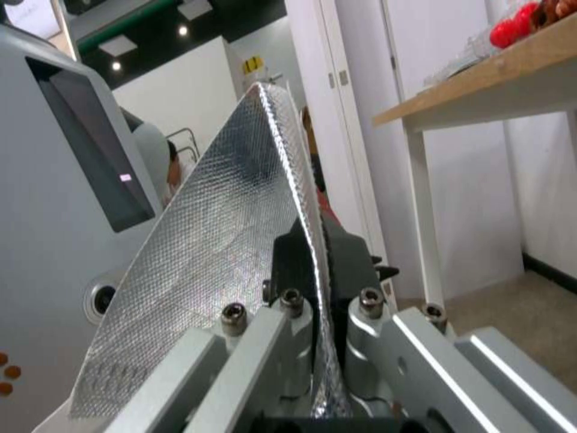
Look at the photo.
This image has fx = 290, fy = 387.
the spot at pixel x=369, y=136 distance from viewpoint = 1.29m
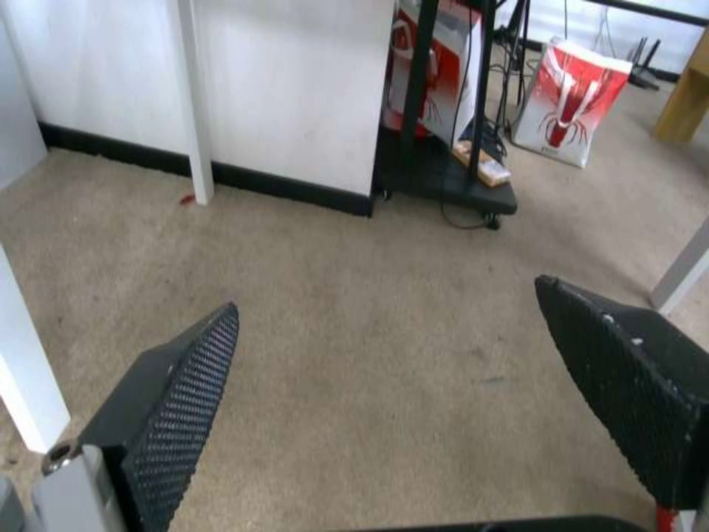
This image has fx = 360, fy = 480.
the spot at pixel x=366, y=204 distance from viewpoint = 0.98m
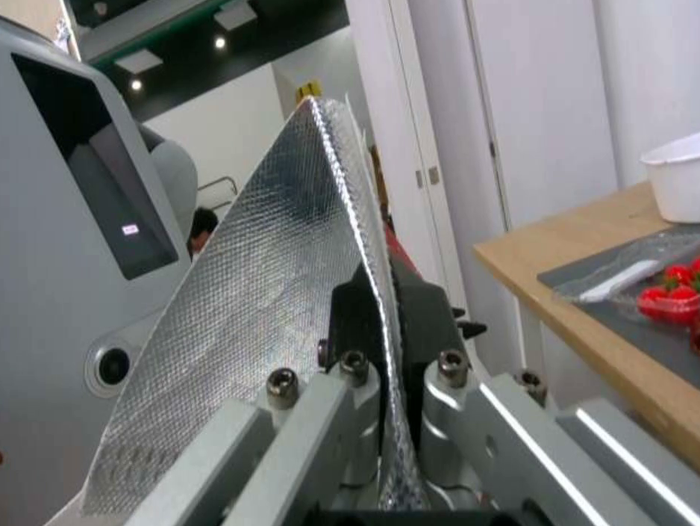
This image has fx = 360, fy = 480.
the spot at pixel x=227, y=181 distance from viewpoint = 3.06m
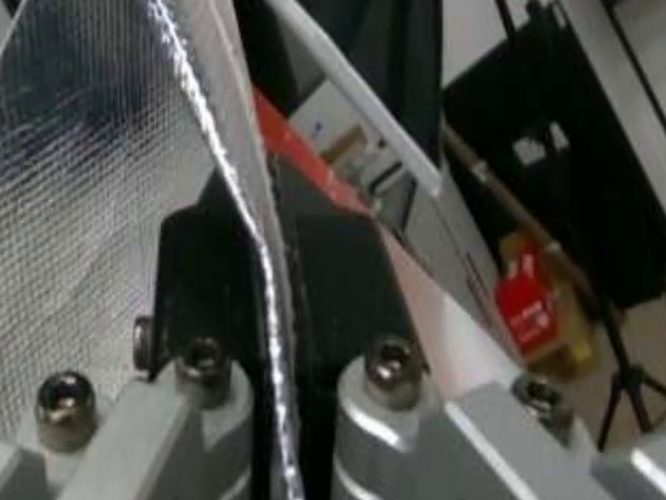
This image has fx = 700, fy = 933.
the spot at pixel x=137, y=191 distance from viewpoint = 0.16m
